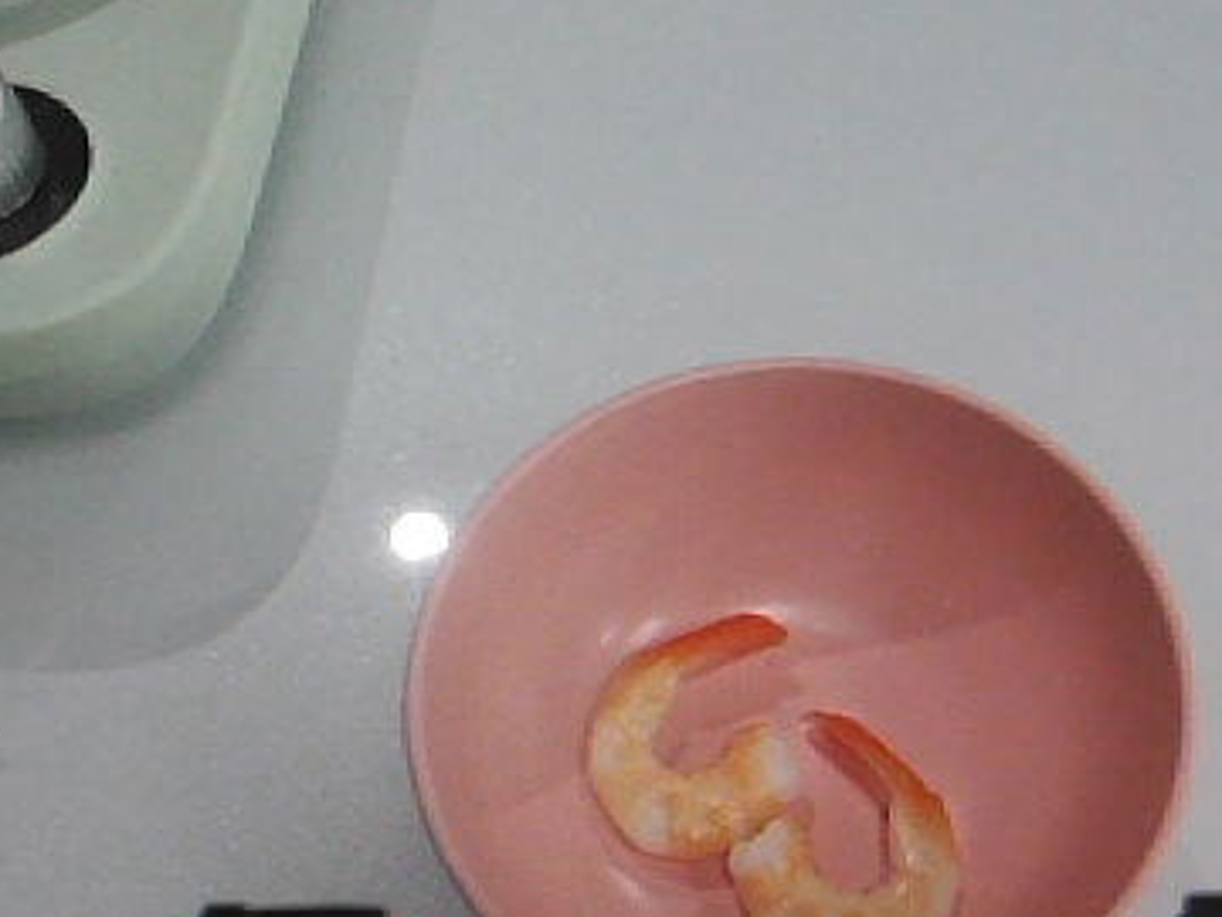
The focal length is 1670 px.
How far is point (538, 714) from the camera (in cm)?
32.1
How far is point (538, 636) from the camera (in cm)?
32.0
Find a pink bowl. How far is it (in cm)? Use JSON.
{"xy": [969, 596], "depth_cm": 33.5}
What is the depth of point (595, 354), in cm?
39.8
